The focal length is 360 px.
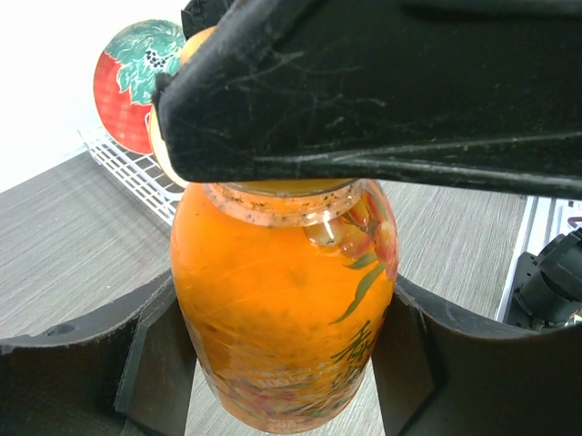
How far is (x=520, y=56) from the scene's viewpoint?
0.044 metres

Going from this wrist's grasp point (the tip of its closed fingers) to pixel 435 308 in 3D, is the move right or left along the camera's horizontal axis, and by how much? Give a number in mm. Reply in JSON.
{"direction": "right", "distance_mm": 39}

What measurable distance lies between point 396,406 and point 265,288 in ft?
0.189

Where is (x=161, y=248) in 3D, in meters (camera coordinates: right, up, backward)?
(-0.183, -0.040, -0.500)

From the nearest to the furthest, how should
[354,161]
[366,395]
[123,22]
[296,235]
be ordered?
[354,161] → [296,235] → [366,395] → [123,22]

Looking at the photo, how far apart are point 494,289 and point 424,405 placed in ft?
1.675

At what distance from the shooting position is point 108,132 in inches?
21.10

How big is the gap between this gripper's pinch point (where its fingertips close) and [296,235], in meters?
0.075

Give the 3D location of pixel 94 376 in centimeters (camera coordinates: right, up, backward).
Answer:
(-3.5, -2.7, -6.2)

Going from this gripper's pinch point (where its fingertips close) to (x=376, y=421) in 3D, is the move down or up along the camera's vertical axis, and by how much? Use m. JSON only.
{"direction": "down", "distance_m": 0.195}

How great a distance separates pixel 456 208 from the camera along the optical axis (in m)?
0.632

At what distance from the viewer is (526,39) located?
43 mm

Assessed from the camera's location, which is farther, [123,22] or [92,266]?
[123,22]

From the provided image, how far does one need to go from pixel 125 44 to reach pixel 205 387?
0.475 m

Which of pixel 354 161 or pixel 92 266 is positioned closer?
pixel 354 161

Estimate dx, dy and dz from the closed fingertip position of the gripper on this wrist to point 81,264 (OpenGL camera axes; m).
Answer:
(-0.275, -0.041, -0.319)

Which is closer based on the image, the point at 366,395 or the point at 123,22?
the point at 366,395

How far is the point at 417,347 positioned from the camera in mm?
84

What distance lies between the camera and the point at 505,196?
0.673 m

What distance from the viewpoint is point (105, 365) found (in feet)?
0.215

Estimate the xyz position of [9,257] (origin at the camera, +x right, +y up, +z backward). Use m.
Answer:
(-0.370, -0.049, -0.462)

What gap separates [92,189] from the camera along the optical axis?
565mm

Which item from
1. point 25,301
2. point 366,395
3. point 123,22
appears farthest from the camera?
point 123,22

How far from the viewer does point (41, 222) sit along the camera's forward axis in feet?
1.665

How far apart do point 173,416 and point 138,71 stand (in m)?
0.565

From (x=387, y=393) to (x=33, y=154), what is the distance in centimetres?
68.2

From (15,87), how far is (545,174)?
2.224ft
